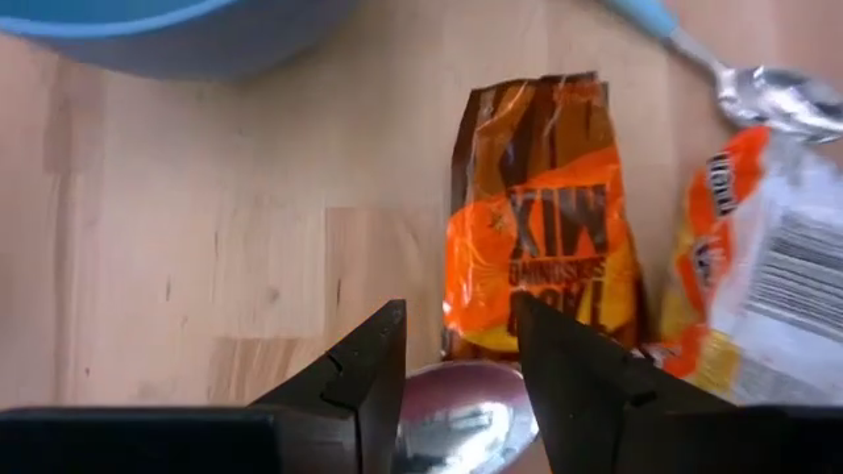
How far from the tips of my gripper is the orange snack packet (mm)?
44
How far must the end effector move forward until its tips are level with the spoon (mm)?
10
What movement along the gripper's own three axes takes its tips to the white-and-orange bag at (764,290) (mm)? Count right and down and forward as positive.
(73, -9, -3)
